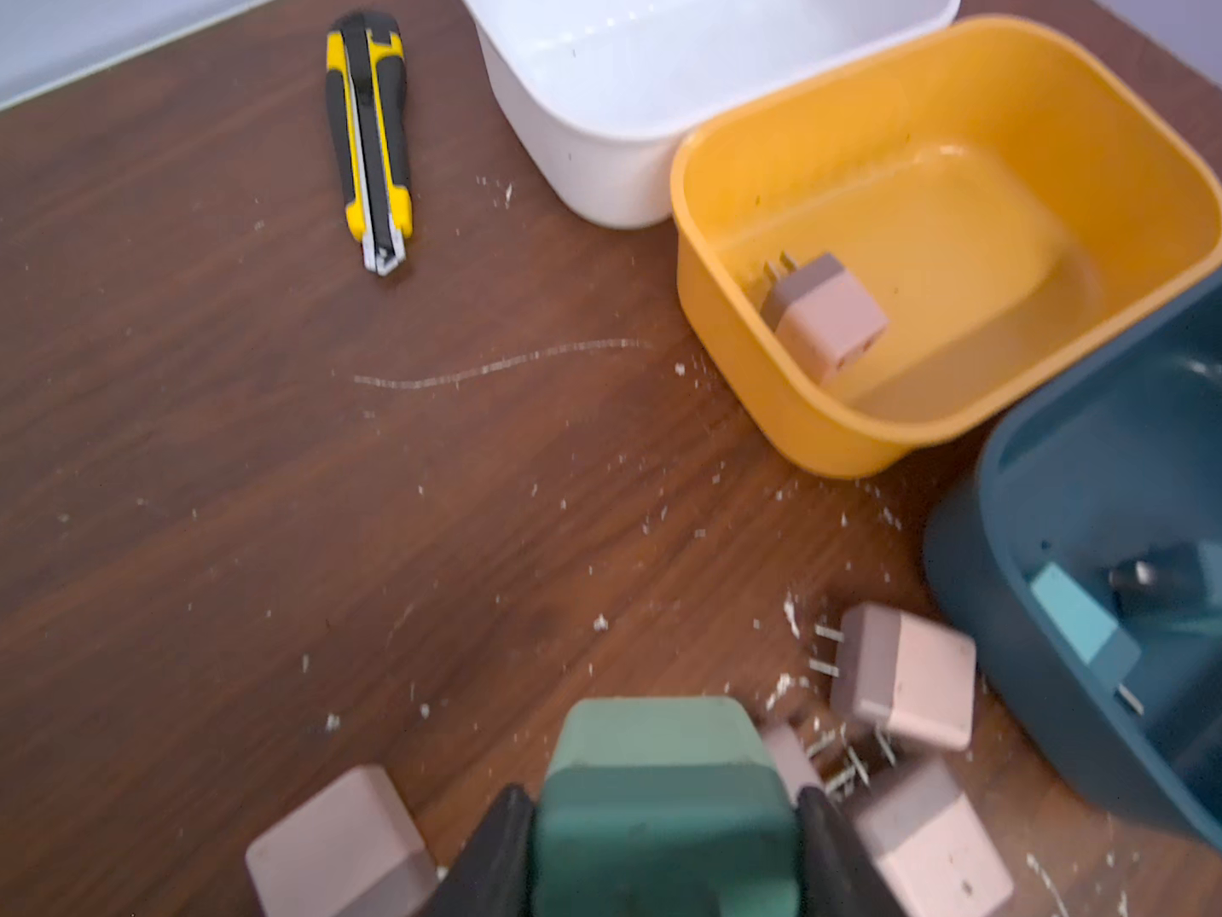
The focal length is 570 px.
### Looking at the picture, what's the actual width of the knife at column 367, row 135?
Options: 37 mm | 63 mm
37 mm

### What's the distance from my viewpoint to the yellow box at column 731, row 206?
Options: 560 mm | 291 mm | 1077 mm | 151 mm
291 mm

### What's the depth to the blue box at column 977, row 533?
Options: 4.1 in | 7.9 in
7.9 in

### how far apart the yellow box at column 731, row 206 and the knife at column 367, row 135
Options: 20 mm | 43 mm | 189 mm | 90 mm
189 mm

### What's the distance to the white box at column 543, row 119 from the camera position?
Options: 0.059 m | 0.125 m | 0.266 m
0.266 m

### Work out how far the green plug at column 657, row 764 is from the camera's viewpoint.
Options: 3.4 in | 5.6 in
3.4 in

